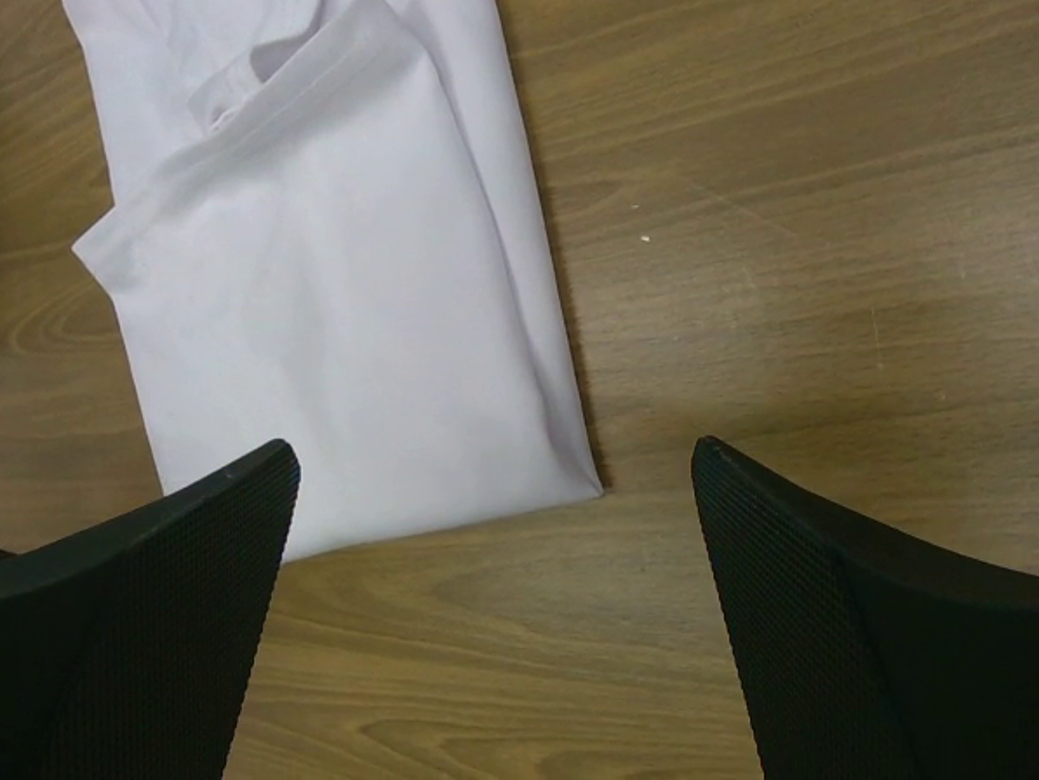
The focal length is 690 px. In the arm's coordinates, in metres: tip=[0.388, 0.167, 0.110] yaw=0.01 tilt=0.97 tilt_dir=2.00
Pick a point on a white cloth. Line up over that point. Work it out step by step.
White cloth: pixel (317, 256)
Spot straight below the gripper: (642, 419)
Error right in the image ≈ -0.127 m
Error up in the image ≈ 0.063 m
Image right, in the arm's axes = (cos(yaw), sin(yaw)) = (cos(0.01), sin(0.01)) = (1.000, 0.010)
Image up, in the arm's axes = (-sin(yaw), cos(yaw)) = (-0.010, 1.000)
Move = error right × image right + error up × image up = -0.127 × (1.000, 0.010) + 0.063 × (-0.010, 1.000) = (-0.128, 0.062) m
Target = tip + move = (0.388, 0.167) + (-0.128, 0.062) = (0.260, 0.229) m
Length of the move = √((-0.128)² + 0.062²) = 0.142 m
Lined up to begin with (within 0.02 m)? 0.142 ≥ 0.02, so no
